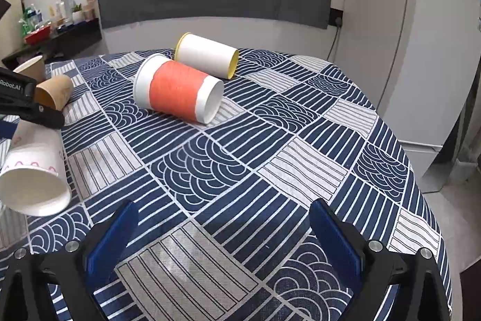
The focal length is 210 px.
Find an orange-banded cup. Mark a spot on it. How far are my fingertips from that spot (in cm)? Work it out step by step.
Where the fingertips would meet: pixel (222, 200), depth ≈ 12.9 cm
Orange-banded cup: pixel (168, 86), depth ≈ 22.1 cm
Forward = object depth - fingertip depth = 22.1 - 12.9 = 9.2 cm
Right of the fingertips ≈ -5.7 cm
Down from the fingertips ≈ -9.6 cm
Total distance = √(forward² + right² + down²) = √(9.2² + (-5.7)² + (-9.6)²) = 14.5 cm
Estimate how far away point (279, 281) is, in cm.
12.0
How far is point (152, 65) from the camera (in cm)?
22.6
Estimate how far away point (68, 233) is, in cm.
13.8
